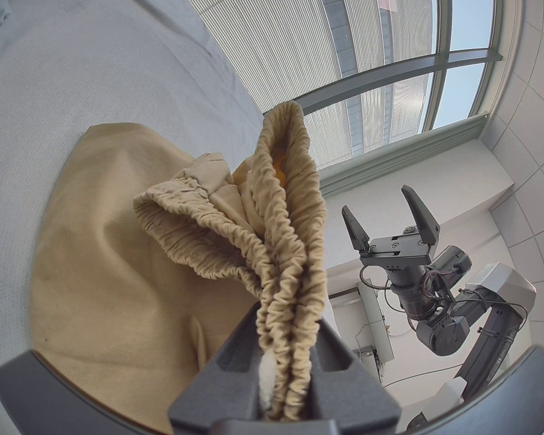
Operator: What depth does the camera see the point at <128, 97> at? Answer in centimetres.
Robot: 16.3
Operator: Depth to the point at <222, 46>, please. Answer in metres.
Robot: 0.766
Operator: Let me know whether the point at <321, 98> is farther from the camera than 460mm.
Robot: yes
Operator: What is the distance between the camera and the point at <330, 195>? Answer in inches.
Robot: 76.8
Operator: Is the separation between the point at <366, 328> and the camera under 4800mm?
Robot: yes
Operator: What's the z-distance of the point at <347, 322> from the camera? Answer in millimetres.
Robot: 2154
